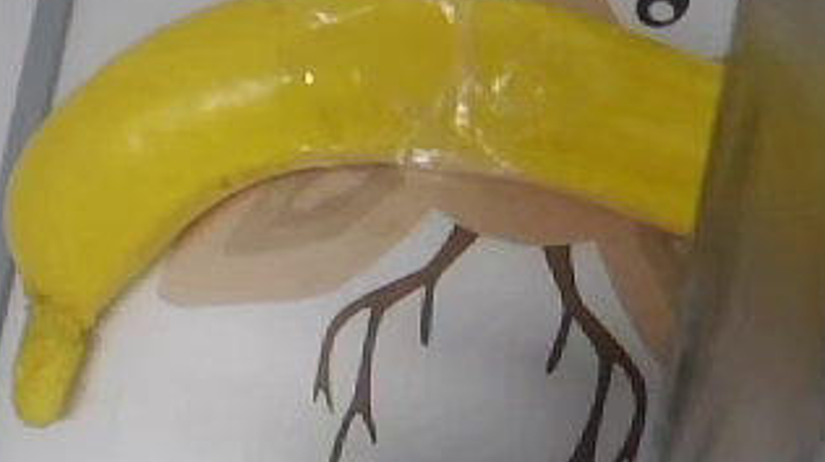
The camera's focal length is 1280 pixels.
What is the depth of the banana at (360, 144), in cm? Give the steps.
Physical span ≈ 13.0 cm
Edges: (15, 249), (677, 49)
Span in pixels = √((677 − 15)² + (249 − 49)²) = 692 px
Distance = focal length × physical span ÷ span in pixels = 1280 × 13.0 ÷ 692 = 24.0 cm
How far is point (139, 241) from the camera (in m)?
0.247
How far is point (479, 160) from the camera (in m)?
0.237
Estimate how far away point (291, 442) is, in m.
0.267
